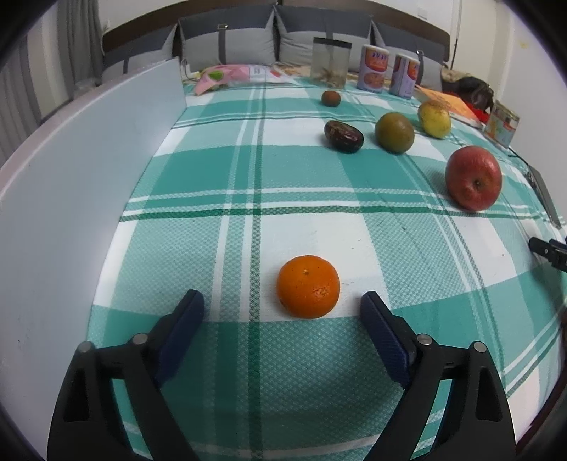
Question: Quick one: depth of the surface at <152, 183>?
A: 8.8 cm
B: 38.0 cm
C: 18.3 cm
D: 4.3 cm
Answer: C

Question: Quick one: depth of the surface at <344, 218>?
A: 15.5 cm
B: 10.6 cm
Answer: A

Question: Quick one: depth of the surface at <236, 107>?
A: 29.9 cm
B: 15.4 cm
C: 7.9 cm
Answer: A

